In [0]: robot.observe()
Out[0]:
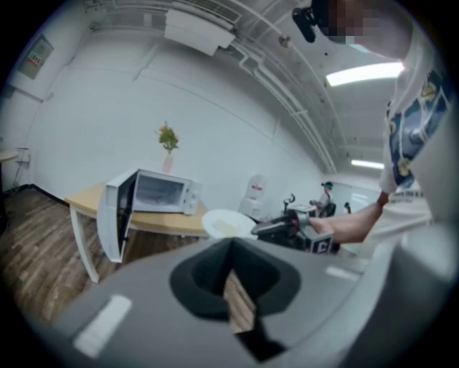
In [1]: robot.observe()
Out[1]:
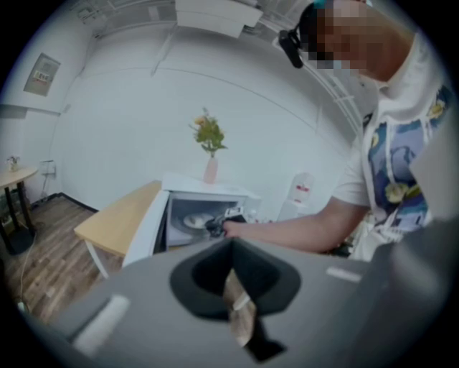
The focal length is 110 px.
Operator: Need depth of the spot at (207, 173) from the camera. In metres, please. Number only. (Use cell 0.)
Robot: 1.557
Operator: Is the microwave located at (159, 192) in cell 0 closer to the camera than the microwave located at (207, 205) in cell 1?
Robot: No.
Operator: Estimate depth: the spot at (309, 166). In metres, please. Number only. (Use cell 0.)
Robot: 3.058
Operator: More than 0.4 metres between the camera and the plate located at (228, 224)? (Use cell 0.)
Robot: No.
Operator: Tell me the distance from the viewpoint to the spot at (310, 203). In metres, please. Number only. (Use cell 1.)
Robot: 1.813
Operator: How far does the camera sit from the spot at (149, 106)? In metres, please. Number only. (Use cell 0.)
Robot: 1.019
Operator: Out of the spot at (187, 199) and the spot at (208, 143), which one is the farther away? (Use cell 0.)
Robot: spot at (208, 143)
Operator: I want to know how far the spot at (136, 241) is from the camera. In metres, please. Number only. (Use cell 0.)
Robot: 0.995
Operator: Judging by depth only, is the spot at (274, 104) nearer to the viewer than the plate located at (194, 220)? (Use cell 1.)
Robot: No.
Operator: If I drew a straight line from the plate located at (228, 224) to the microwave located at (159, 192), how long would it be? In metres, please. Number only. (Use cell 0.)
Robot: 0.748
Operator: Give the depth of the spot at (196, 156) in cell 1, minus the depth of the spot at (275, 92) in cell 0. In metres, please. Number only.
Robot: -0.302
